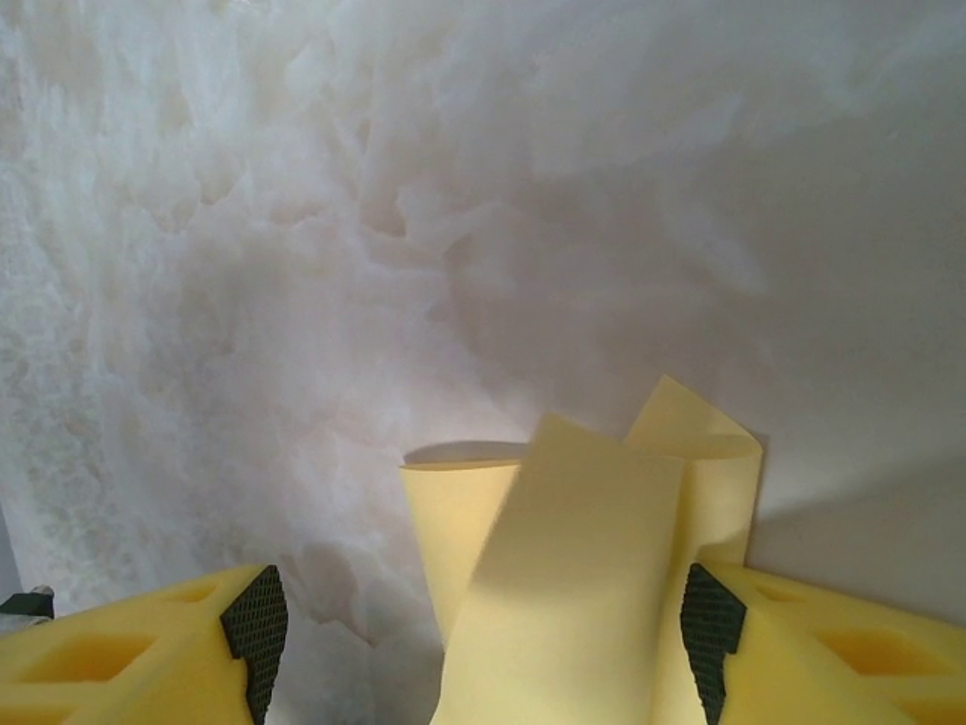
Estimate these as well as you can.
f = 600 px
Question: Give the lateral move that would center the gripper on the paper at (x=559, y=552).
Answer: right: 1.1 centimetres

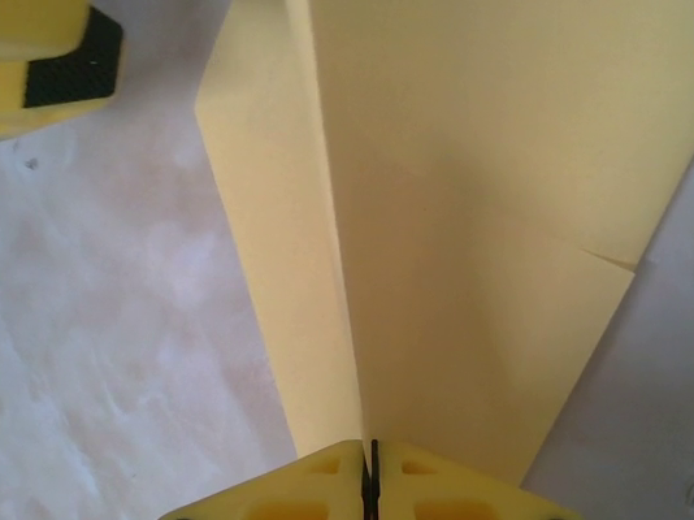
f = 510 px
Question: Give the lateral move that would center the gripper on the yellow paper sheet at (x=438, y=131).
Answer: right: 1.2 centimetres

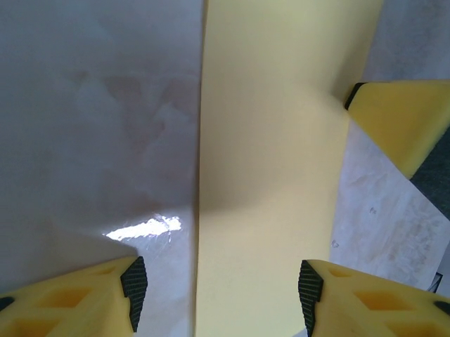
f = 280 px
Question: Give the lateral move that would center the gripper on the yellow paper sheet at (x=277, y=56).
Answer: right: 2.0 centimetres

